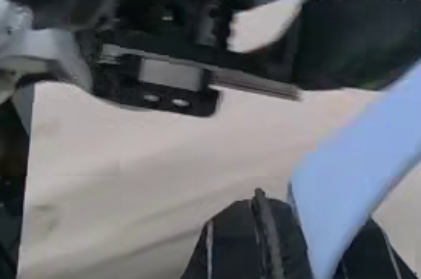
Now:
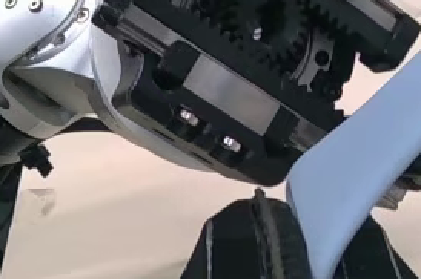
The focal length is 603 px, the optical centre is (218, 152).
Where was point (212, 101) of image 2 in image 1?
moved
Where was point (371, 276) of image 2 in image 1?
on the gripper
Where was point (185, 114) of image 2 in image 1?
moved
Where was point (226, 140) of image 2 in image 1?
moved
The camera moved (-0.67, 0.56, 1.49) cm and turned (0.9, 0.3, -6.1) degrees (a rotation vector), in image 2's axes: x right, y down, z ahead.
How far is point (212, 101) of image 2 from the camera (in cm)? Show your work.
Same point in image 1: it moved, so can't triangulate
Depth ≈ 12.7 cm
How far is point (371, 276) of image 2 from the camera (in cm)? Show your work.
Same point in image 1: it moves with the camera, so can't triangulate
Depth ≈ 6.8 cm
